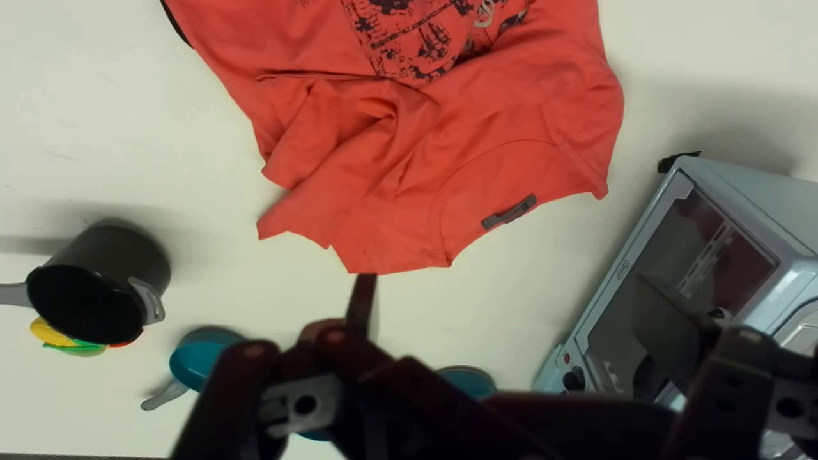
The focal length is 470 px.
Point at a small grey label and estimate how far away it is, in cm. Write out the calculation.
Position in the image: (495, 219)
Endpoints: (484, 227), (536, 199)
Span in the image = √((536 - 484)² + (227 - 199)²) = 59 px
Physical span ≈ 6.5 cm
Depth = focal length × physical span / span in the image = 470 × 6.5 / 59 = 51.8 cm
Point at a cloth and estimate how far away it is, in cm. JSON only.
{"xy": [430, 106], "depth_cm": 43.7}
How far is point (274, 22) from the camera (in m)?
0.395
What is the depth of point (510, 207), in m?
0.523
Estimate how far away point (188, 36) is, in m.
0.382
